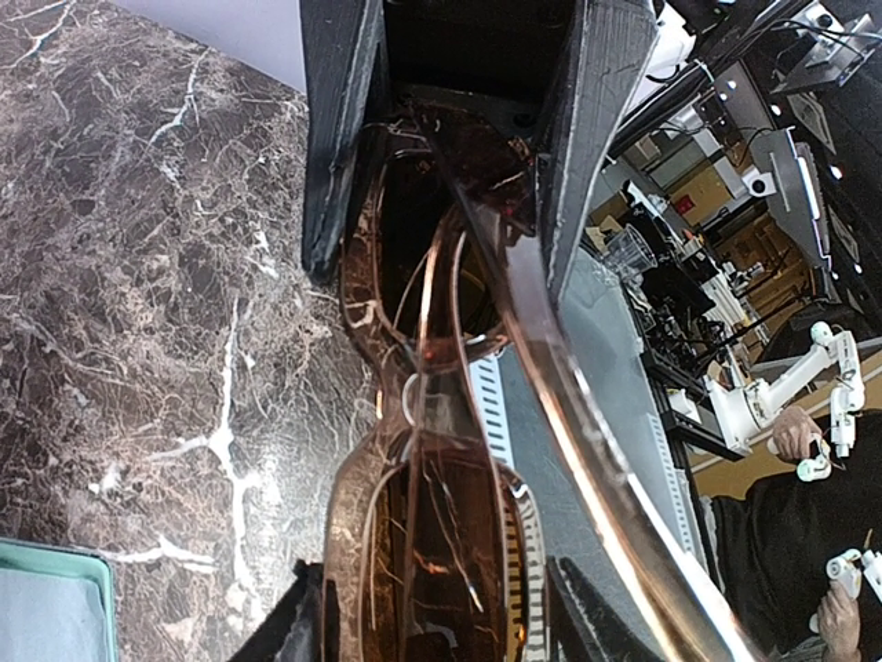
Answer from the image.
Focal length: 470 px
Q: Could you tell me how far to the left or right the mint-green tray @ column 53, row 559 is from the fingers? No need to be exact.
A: 16 centimetres to the left
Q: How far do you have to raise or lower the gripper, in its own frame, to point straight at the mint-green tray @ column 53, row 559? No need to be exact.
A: 6 centimetres down
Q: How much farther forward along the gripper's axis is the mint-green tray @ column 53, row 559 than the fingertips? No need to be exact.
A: 3 centimetres
